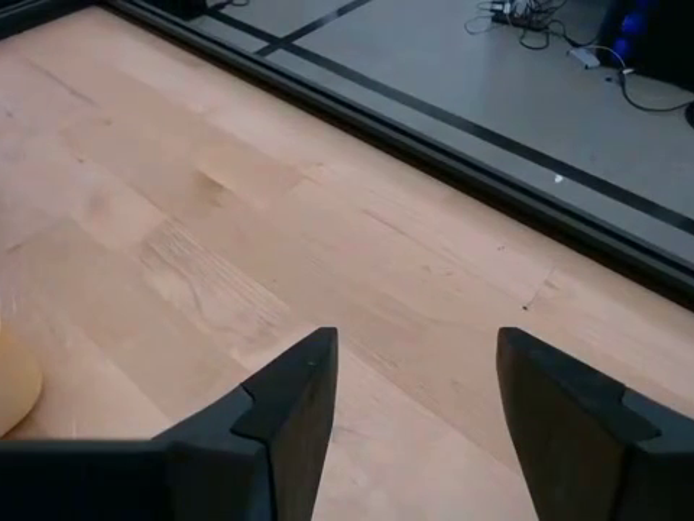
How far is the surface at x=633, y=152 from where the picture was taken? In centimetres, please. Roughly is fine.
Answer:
167
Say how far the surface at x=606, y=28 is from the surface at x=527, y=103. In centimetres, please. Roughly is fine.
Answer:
61
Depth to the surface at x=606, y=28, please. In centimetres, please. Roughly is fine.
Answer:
204
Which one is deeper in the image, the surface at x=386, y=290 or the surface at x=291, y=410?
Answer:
surface at x=386, y=290
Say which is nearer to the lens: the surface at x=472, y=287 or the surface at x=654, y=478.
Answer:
surface at x=654, y=478
